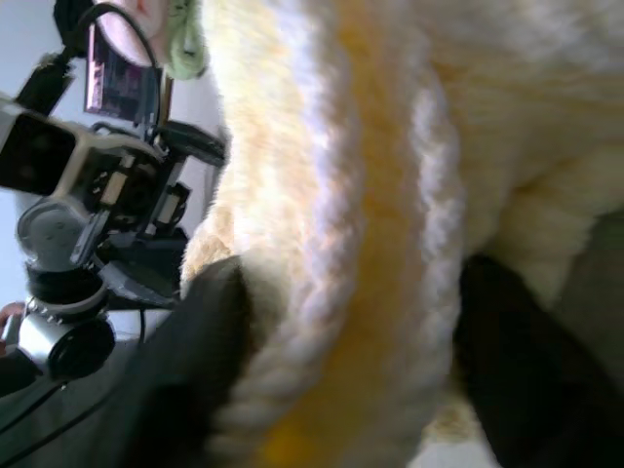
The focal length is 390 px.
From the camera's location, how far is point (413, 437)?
7.1 centimetres

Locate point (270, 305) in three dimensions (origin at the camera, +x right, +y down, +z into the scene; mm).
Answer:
(-7, 14, 73)

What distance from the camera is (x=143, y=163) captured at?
217mm

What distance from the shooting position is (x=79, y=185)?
20.2cm

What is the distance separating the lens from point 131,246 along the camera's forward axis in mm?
218

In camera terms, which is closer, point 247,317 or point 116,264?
point 247,317

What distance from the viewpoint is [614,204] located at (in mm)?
78

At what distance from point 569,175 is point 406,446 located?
0.065m

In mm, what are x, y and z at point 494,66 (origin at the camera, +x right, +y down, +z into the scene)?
(33, -30, 68)

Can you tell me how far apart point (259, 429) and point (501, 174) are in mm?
65

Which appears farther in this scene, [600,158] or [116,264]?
[116,264]

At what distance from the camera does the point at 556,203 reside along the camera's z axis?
0.269 feet

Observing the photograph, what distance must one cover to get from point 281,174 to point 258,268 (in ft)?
0.065

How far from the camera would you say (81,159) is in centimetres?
20.3

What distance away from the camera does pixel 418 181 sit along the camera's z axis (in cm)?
6.4

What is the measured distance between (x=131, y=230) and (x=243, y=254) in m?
0.161

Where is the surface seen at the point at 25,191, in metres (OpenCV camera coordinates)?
(-0.140, -0.020, 0.188)

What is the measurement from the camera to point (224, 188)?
0.102m

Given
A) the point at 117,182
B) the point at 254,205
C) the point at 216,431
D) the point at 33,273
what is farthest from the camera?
the point at 33,273

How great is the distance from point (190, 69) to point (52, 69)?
0.226 m

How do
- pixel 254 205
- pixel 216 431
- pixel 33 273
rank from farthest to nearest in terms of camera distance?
pixel 33 273, pixel 254 205, pixel 216 431

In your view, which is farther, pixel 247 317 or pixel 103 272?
pixel 103 272
